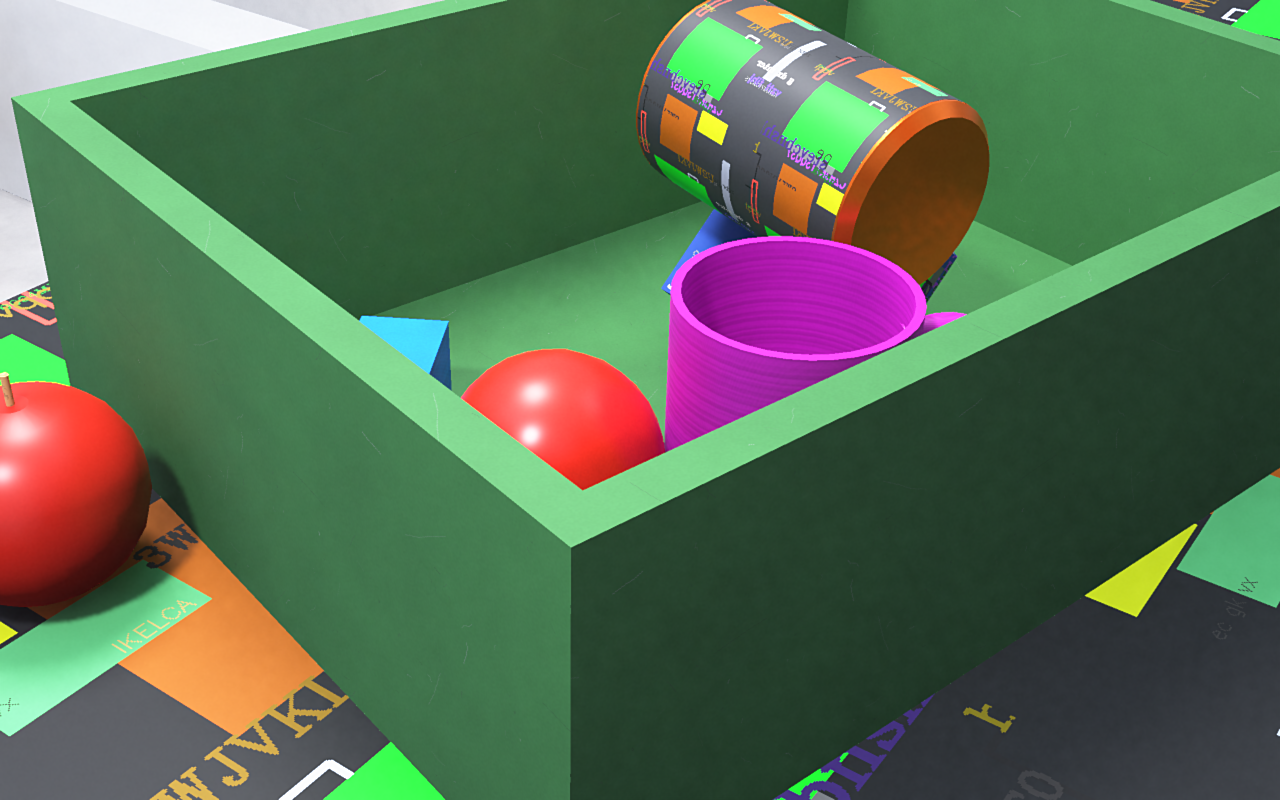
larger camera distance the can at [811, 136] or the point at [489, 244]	The point at [489, 244].
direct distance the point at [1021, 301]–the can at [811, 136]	12 cm.
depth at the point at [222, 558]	49 cm.
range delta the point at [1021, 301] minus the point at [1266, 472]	-14 cm.
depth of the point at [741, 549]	36 cm.
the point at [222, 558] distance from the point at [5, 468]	8 cm.
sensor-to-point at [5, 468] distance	44 cm.
